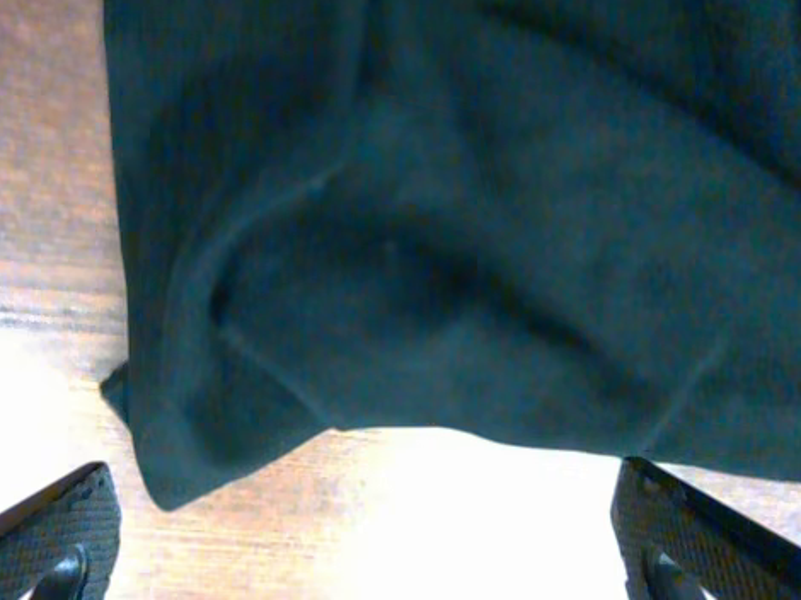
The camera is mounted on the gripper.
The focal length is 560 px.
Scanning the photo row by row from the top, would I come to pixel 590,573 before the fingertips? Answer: No.
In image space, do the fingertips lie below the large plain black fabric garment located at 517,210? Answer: Yes.
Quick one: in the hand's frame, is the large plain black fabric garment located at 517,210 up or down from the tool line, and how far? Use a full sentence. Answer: In the gripper's own frame, the vertical correction needed to align with the large plain black fabric garment located at 517,210 is 22 mm up.
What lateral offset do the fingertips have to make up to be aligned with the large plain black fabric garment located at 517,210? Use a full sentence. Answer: Laterally, the large plain black fabric garment located at 517,210 lies away from the gripper tips by 44 mm right.
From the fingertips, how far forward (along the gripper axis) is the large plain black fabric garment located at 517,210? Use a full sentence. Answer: The forward offset of the large plain black fabric garment located at 517,210 from the gripper's fingertips along the tool axis is 88 mm.
